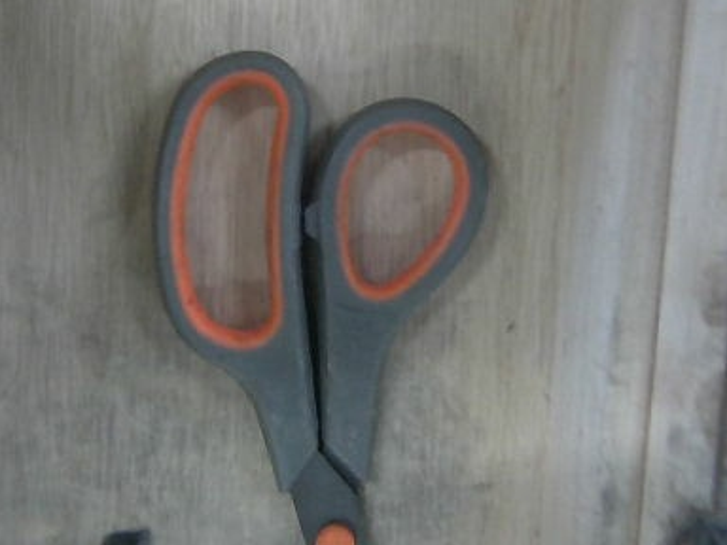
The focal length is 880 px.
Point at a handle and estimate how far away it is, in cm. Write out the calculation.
Position in the image: (265, 354)
Endpoints: (160, 273), (299, 269)
Size in pixels = sqrt((299 - 160)^2 + (273 - 269)^2) = 139 px
Physical size ≈ 3.2 cm
Distance = focal length * physical size / size in pixels = 880 * 3.2 / 139 = 20.3 cm
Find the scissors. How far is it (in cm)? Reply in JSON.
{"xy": [334, 311], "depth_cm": 20.5}
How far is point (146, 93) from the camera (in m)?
0.207
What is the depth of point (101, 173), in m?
0.208
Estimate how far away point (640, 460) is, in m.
0.182
